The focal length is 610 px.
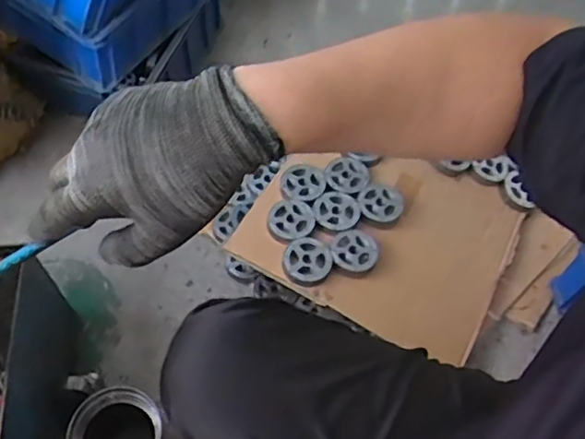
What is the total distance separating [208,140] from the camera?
353mm

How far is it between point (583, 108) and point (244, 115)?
21.9 cm

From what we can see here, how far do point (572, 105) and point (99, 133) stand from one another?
0.303 metres

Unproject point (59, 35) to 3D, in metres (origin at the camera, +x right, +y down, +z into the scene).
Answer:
(-0.404, -0.320, 1.067)

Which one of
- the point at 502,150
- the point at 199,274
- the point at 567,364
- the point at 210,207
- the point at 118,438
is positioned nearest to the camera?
the point at 567,364

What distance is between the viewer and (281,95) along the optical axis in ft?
1.172

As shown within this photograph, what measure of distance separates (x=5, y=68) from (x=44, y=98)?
107 mm

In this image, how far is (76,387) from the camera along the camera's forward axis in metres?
0.908

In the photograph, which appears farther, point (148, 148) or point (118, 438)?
point (118, 438)

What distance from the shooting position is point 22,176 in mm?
1227

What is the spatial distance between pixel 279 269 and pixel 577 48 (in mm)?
647

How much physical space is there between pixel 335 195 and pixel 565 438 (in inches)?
30.55

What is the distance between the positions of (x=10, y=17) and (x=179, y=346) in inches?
34.47

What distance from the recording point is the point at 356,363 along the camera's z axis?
21.24 inches

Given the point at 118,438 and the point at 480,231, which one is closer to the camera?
the point at 118,438

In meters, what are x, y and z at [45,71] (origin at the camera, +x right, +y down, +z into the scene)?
(-0.505, -0.303, 1.257)

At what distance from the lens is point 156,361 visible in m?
1.040

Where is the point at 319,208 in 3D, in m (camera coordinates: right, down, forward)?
(0.046, -0.018, 1.047)

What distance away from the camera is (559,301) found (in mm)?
1131

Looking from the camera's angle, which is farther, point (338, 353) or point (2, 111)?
point (2, 111)

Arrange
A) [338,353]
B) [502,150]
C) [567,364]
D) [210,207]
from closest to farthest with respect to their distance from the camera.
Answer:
[567,364], [210,207], [502,150], [338,353]

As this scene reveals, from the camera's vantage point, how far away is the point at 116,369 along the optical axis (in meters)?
1.029

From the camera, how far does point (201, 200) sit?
1.191 ft
